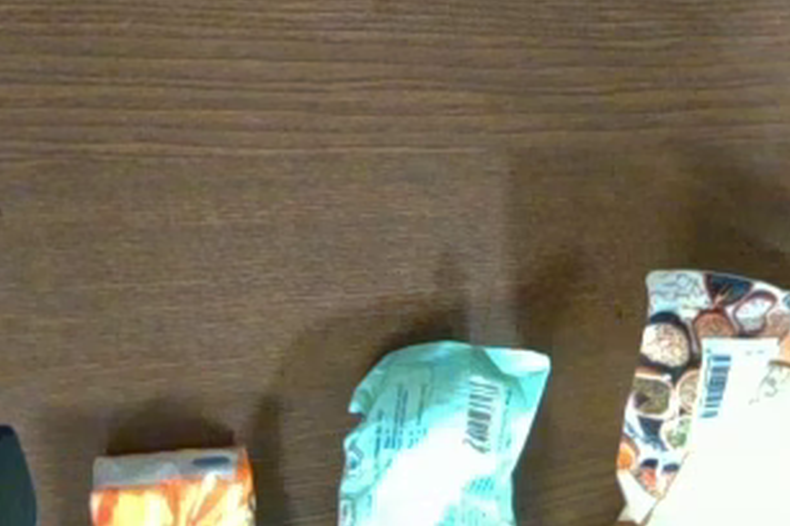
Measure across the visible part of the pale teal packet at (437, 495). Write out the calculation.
Actual size: about 6.2 cm
Edges: (341, 480), (512, 507)
Size in pixels = sqrt((512 - 341)^2 + (507 - 480)^2) = 173 px
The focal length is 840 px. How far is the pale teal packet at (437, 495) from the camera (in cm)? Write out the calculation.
Depth = focal length * actual size / size in pixels = 840 * 6.2 / 173 = 30.1 cm
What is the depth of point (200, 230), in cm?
30.2
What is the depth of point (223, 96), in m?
0.302
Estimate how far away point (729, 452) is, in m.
0.327
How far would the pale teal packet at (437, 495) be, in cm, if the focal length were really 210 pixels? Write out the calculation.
Depth = focal length * actual size / size in pixels = 210 * 6.2 / 173 = 7.5 cm
